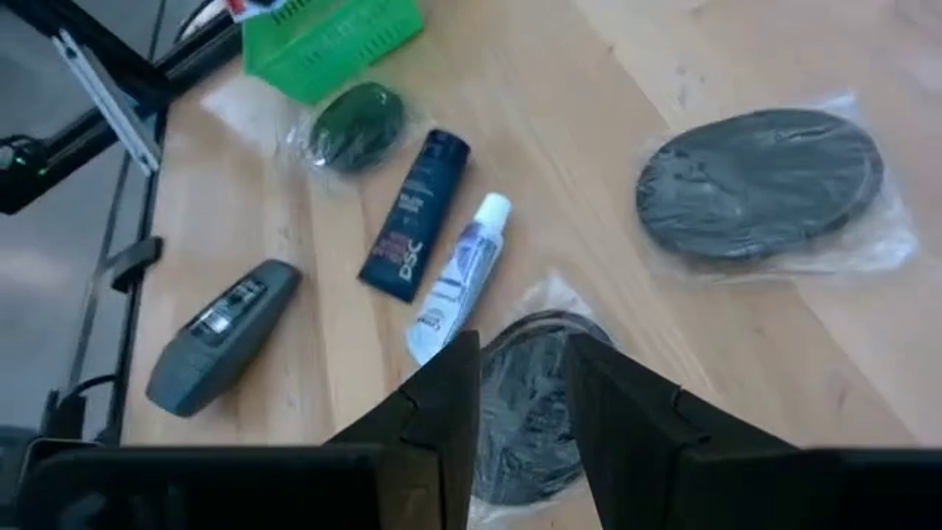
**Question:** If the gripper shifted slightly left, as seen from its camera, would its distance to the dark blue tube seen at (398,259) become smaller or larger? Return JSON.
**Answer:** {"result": "smaller"}

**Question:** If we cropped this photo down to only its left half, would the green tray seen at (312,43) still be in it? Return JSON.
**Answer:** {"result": "yes"}

